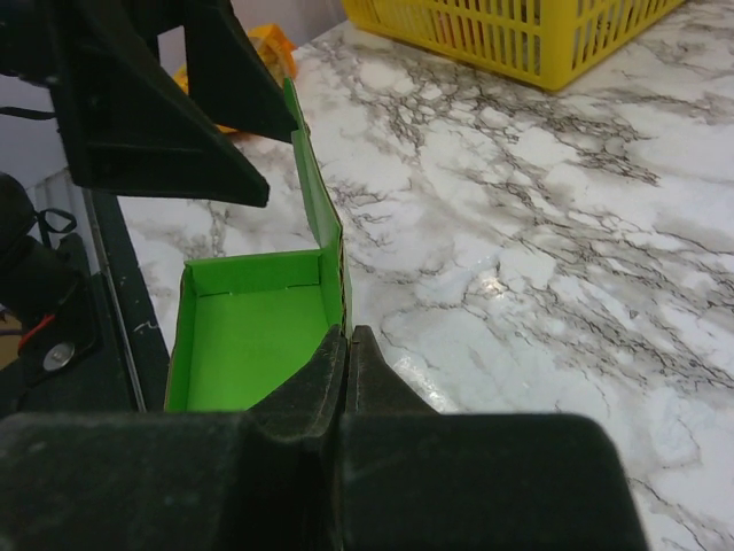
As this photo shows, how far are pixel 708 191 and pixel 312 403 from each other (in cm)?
35.2

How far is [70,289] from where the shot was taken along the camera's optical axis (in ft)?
1.427

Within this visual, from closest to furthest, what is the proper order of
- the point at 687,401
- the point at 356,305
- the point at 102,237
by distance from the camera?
the point at 687,401
the point at 356,305
the point at 102,237

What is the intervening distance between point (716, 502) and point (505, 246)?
191 mm

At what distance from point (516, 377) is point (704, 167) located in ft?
0.726

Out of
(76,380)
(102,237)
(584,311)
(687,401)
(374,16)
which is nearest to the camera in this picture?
(687,401)

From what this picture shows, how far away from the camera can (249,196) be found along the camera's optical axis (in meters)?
0.217

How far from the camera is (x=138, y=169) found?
210mm

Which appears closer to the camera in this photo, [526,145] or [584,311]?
[584,311]

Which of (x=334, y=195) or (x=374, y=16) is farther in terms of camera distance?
(x=374, y=16)

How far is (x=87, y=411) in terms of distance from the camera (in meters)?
0.351

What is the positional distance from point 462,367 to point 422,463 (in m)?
0.264

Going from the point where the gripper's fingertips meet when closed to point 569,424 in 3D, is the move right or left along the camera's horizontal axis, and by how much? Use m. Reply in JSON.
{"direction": "right", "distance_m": 0.021}

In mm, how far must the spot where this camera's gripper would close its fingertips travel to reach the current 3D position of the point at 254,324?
119

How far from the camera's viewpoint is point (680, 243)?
11.70 inches

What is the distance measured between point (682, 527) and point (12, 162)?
0.802 meters

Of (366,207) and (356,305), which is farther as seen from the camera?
(366,207)

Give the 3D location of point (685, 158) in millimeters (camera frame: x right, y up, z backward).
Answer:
(241, 91, -340)

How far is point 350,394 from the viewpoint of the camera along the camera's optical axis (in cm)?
9.0

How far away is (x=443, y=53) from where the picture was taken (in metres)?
0.530

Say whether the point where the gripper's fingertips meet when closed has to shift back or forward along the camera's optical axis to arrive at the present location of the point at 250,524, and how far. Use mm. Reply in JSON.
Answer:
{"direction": "back", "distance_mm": 110}

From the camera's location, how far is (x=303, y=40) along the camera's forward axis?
69.8 centimetres

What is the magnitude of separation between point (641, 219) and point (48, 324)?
1.690 ft

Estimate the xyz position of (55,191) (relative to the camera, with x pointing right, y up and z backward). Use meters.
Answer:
(-0.431, 0.119, -0.610)

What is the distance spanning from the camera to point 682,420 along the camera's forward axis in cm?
23.3

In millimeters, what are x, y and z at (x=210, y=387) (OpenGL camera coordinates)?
(-80, -55, -225)

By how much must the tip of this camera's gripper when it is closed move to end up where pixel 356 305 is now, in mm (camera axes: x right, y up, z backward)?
(-4, -2, -193)
